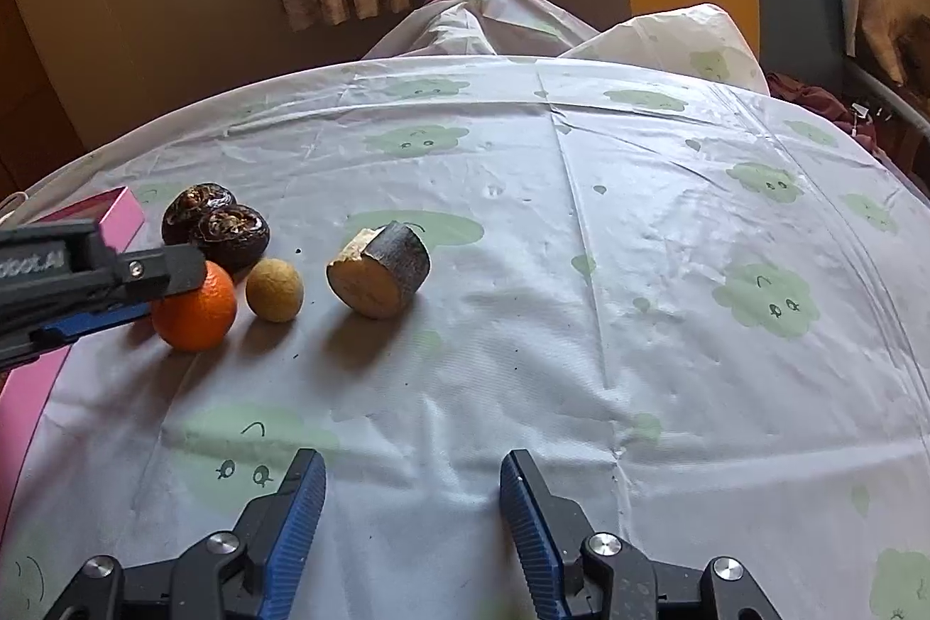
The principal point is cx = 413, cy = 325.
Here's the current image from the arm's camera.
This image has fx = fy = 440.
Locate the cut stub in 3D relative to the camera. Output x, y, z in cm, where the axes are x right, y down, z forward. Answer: (-1.2, -2.5, 15.5)
